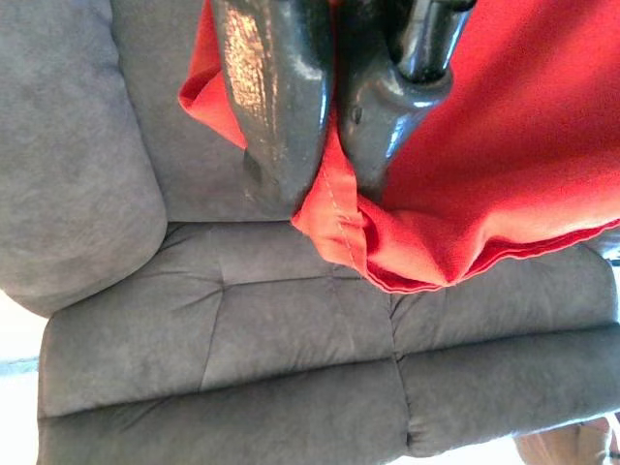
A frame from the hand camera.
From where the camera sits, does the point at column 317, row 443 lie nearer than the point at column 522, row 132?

No

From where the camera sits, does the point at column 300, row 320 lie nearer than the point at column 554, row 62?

No

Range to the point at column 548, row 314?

37.4 inches

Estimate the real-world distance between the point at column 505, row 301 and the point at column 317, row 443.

21.8 inches

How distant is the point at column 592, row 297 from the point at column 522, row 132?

43.8 inches

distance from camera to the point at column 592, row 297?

38.4 inches

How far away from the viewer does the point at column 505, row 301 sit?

36.3 inches

